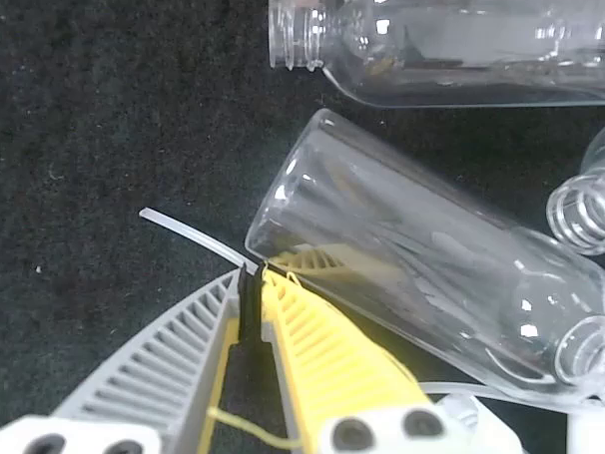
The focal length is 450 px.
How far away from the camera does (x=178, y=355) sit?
95 millimetres

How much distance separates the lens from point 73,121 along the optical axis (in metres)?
0.14

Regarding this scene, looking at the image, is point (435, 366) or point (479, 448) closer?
point (479, 448)

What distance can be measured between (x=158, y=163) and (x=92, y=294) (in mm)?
46

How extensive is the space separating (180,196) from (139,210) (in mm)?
14

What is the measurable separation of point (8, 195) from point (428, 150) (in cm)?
13.6

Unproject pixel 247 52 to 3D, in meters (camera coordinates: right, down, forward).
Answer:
(-0.018, -0.058, 0.150)

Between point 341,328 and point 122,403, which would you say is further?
point 341,328

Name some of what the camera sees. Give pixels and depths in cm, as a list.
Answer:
- thin dip tube (193, 235): 14.3 cm

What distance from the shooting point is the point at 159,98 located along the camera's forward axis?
147 mm

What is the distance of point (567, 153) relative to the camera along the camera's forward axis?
0.15 m

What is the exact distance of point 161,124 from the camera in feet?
0.48

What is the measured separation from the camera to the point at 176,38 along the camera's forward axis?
14.9cm

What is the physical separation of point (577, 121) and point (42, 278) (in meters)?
0.18

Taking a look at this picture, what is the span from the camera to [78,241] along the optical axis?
0.14 metres

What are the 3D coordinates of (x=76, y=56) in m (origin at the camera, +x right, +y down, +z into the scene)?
(-0.074, -0.056, 0.146)

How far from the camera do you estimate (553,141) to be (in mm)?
153

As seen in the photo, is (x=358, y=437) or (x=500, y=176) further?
(x=500, y=176)
